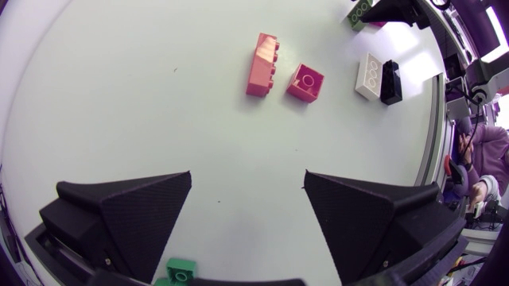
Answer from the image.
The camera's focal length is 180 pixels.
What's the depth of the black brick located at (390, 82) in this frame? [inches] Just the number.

7.4

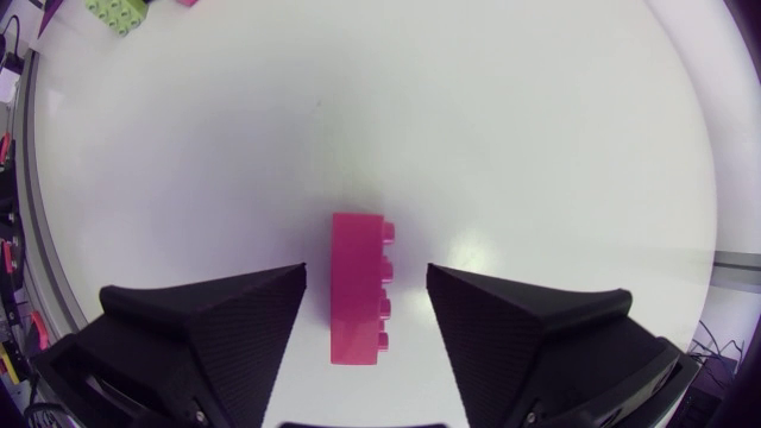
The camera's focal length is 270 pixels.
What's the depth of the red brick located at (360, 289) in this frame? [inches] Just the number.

3.8

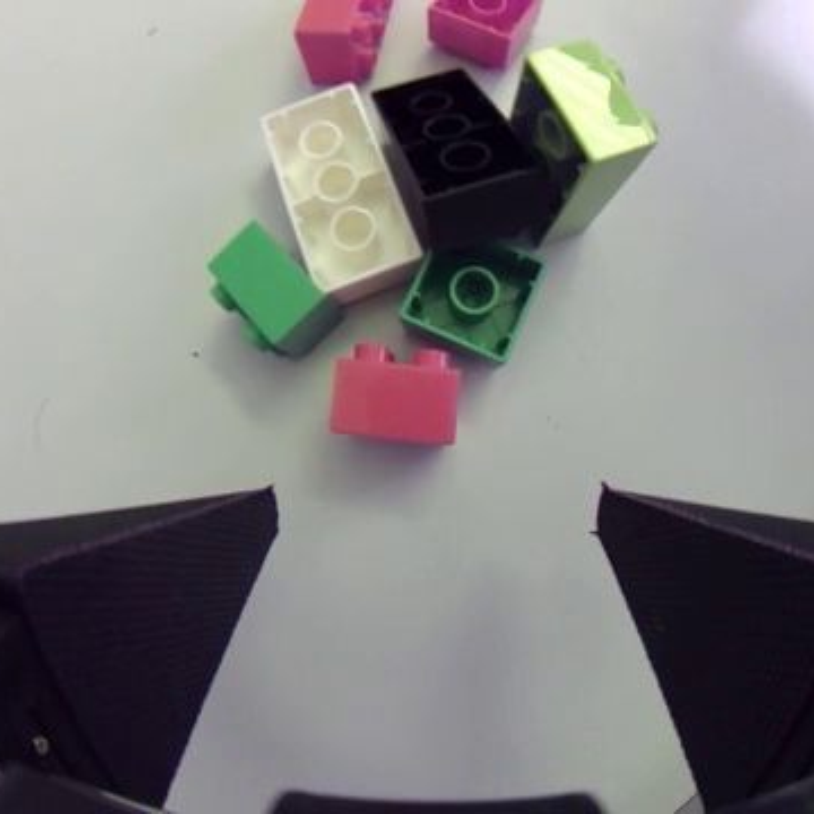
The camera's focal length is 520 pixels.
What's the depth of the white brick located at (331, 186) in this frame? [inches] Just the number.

5.5

